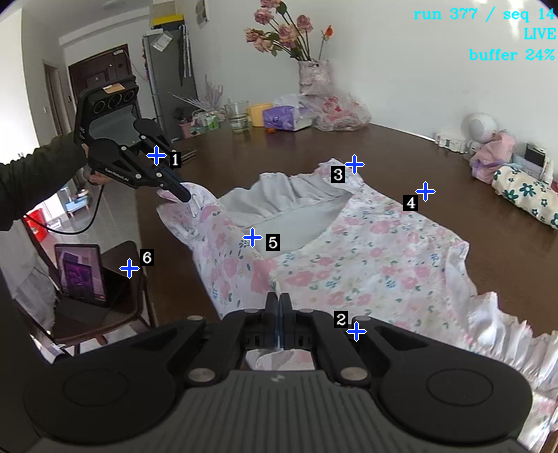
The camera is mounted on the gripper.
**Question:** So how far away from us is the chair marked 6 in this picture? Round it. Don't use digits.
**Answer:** Seventy-seven centimetres

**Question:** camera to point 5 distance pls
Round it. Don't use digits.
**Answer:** Thirty-three centimetres

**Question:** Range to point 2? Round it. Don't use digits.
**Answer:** Eight centimetres

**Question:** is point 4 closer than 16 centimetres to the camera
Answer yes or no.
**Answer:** No

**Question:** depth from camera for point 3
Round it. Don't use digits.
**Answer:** Fifty-one centimetres

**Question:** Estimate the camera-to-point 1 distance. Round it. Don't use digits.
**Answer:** Thirty centimetres

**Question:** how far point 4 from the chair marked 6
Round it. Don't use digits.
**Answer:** Eighty-seven centimetres

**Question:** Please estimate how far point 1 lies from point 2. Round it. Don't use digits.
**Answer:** Thirty-two centimetres

